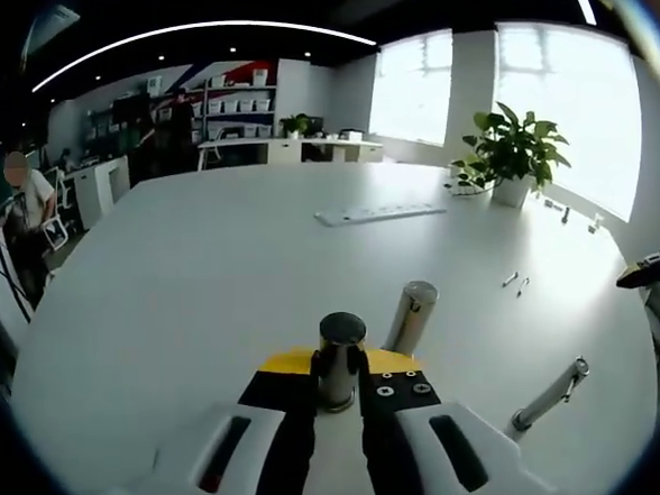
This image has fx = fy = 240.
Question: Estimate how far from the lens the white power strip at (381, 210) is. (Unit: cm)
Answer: roughly 42.5 cm

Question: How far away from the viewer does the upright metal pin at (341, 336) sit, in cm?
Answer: roughly 9.3 cm

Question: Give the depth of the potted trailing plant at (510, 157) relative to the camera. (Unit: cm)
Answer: roughly 55.2 cm

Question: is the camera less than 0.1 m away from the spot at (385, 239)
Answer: no

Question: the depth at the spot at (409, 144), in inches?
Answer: roughly 123.5 in

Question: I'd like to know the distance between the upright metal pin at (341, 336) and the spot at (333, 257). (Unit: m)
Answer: roughly 0.177 m

